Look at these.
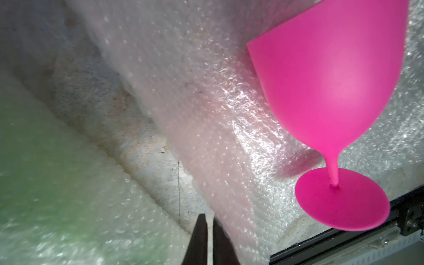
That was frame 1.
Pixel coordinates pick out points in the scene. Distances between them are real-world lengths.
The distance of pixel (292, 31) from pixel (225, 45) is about 2.5 inches.
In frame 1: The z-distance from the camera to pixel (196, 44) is 4.9 inches.
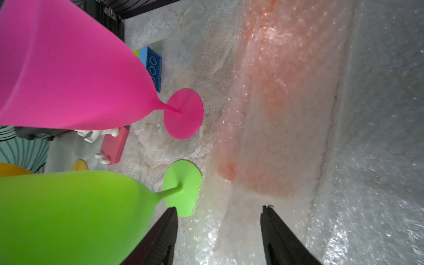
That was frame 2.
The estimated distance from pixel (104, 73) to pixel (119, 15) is 12.1 inches.
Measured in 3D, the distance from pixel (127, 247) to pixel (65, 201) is 2.0 inches.
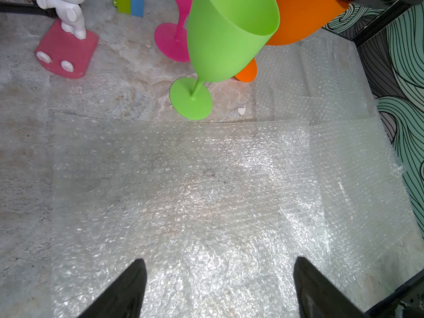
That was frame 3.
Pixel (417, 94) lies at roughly 21.1 inches from the camera.
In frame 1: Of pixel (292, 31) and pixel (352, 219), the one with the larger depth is pixel (352, 219).
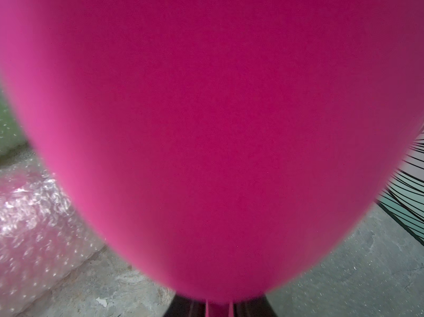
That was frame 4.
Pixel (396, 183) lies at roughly 14.1 inches from the camera.
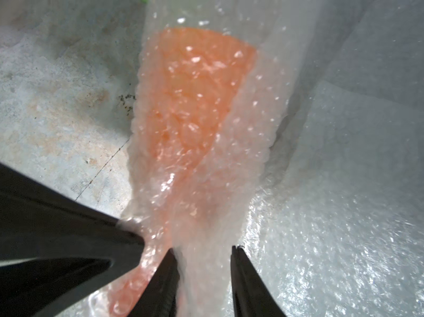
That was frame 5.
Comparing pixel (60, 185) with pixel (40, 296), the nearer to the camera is pixel (40, 296).
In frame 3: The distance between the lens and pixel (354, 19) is 23.6 inches.
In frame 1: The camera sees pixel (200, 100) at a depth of 5.6 inches.
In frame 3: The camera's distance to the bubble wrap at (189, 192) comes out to 10.3 inches.
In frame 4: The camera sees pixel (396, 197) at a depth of 14.3 inches.
